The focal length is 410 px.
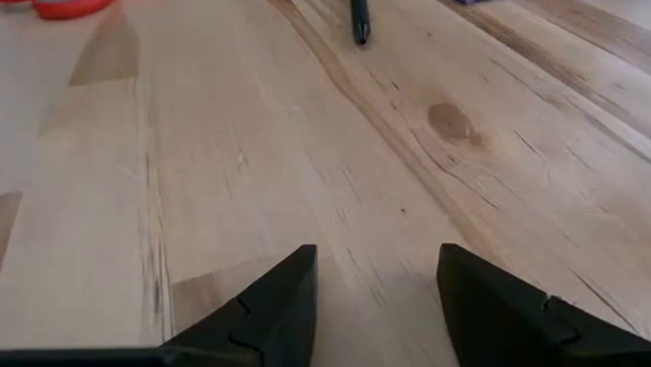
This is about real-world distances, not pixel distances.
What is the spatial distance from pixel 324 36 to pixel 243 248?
14.7 cm

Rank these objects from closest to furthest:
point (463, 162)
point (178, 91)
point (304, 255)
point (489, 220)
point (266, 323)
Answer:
point (266, 323), point (304, 255), point (489, 220), point (463, 162), point (178, 91)

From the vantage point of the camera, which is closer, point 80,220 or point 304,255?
point 304,255

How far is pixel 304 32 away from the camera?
0.230 meters

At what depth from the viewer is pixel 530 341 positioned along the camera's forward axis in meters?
0.062

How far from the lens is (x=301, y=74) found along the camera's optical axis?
0.195m

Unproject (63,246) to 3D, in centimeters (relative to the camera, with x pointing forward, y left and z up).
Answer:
(12.3, 7.6, -1.8)

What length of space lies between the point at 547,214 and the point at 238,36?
181 mm

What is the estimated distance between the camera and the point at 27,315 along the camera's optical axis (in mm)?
106

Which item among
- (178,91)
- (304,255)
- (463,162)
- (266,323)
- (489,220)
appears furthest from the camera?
(178,91)

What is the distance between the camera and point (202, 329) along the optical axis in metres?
0.063

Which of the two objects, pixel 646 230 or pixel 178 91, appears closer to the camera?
pixel 646 230

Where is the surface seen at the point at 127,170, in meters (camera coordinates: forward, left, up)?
(0.147, 0.069, 0.005)

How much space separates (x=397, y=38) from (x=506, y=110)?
80mm

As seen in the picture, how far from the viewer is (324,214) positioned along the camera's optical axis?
128mm

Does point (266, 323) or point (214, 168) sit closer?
point (266, 323)

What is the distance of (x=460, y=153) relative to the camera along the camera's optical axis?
0.482ft

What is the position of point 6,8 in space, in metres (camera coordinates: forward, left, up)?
(0.268, 0.199, 0.109)

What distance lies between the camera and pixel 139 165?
149 millimetres

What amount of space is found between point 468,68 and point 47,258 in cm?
18.2

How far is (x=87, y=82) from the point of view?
0.639ft

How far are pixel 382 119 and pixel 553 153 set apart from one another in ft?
0.213
